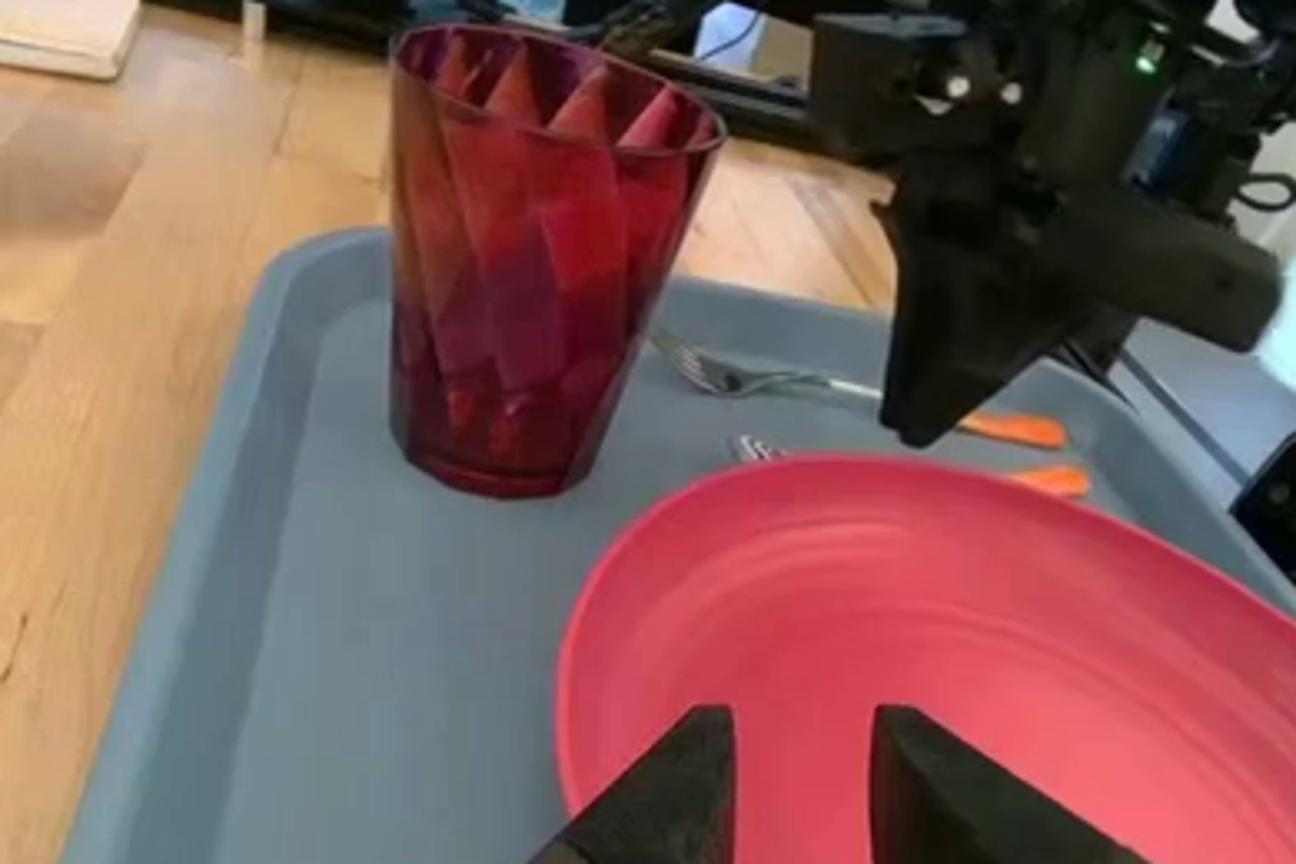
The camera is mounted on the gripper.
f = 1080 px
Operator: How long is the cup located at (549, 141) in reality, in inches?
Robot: 5.2 in.
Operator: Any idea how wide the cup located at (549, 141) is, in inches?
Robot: 2.8 in.
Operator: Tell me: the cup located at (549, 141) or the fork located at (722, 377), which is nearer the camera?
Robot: The cup.
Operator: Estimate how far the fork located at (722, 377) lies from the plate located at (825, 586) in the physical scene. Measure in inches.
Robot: 5.6 in.
